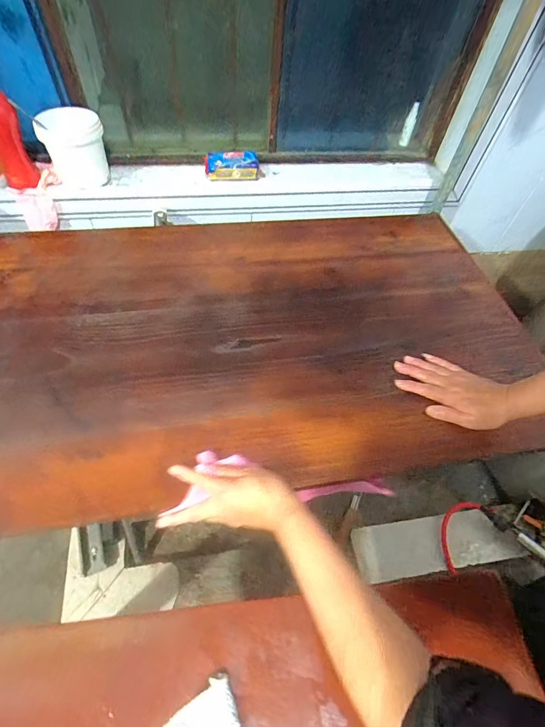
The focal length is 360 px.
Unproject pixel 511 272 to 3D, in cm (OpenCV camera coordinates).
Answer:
(83.8, -32.1, 127.6)

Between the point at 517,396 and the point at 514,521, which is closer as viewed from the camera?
the point at 517,396

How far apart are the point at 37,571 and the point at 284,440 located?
3.261 ft

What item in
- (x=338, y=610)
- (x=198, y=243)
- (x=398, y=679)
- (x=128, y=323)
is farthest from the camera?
(x=198, y=243)

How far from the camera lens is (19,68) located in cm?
83.2

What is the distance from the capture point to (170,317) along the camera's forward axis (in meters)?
0.62

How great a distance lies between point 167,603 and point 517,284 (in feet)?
4.98

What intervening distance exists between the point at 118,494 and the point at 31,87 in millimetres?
995

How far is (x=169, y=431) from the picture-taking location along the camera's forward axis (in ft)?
1.65

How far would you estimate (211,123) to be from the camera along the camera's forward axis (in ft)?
3.34

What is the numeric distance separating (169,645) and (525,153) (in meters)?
1.27

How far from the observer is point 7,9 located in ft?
2.38

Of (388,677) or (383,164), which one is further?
(383,164)

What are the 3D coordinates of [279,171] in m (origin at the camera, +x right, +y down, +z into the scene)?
(0.017, -0.501, 0.949)

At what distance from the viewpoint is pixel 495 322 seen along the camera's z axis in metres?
0.66

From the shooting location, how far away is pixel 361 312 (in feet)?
2.16

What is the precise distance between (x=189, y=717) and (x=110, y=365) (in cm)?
44.0

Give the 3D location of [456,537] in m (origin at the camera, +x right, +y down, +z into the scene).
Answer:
(0.557, 0.527, 1.103)

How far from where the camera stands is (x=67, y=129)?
77.6 cm

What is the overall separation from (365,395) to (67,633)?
47.4 centimetres

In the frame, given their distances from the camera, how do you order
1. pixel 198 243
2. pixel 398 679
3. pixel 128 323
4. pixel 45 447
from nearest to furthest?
pixel 398 679, pixel 45 447, pixel 128 323, pixel 198 243

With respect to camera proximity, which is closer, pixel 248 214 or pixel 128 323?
pixel 128 323

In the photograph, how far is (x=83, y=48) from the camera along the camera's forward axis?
101.2cm
